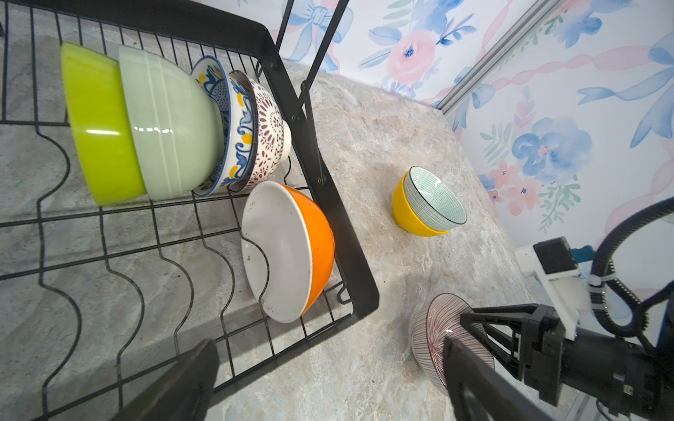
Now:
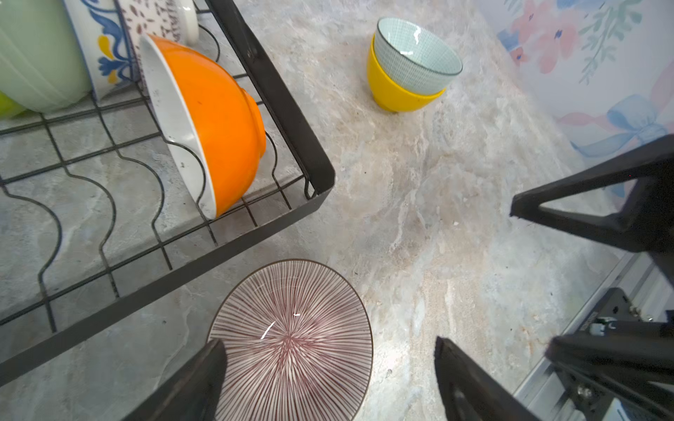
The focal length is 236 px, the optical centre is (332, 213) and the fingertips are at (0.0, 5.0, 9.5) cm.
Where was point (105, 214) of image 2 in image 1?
[173, 293]
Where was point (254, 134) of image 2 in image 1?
[331, 263]
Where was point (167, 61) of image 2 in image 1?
[301, 213]
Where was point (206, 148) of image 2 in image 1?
[312, 286]
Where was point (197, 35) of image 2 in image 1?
[283, 160]
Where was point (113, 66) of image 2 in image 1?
[228, 181]
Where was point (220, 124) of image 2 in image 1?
[322, 264]
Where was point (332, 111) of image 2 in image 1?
[362, 223]
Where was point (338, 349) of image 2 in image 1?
out of view
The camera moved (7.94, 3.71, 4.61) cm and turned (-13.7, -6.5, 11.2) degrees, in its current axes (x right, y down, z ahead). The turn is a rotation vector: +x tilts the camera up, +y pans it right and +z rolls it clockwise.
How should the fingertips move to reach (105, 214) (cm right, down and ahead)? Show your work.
In image 1: (173, 293)
Lens distortion: small
Corrected for the turn = (173, 293) rotated by (13.7, 6.5, -11.2) degrees = (228, 254)
Disparity in x = 228 - 105 = 123 px
Pixels from centre = 228 - 332 = -104 px
Depth = (focal length * move right - pixels from centre * move ahead) / disparity = (236 * 7.94 - (-104) * 4.61) / 123 = (1873.84 - (-479.44)) / 123 = 2353.28 / 123 = 19.1 cm
Right of the camera = (x - centre x) * depth / focal length = (105 - 332) * 19.1 / 236 = -18.4 cm
Down from the camera = (y - centre y) * depth / focal length = (214 - 213) * 19.1 / 236 = 0.1 cm
From the fingertips = (right, down, depth) - fingertips = (-18.4, 0.1, 19.1) - (0.0, 5.0, 9.5) = (-18.4, -4.9, 9.6) cm
If I closed now, would that point be between the fingertips? no
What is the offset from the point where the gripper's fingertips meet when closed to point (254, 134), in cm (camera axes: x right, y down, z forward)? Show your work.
In image 1: (331, 263)
Lens distortion: small
Corrected for the turn = (331, 263) rotated by (13.7, 6.5, -11.2) degrees = (362, 203)
Disparity in x = 362 - 254 = 108 px
Pixels from centre = 362 - 332 = 30 px
Depth = (focal length * move right - pixels from centre * move ahead) / disparity = (236 * 7.94 - 30 * 4.61) / 108 = (1873.84 - 138.3) / 108 = 1735.54 / 108 = 16.1 cm
Right of the camera ~ -5.3 cm
Down from the camera ~ -5.0 cm
From the fingertips = (right, down, depth) - fingertips = (-5.3, -5.0, 16.1) - (0.0, 5.0, 9.5) = (-5.3, -10.0, 6.6) cm
If I closed now, would that point be between the fingertips? no
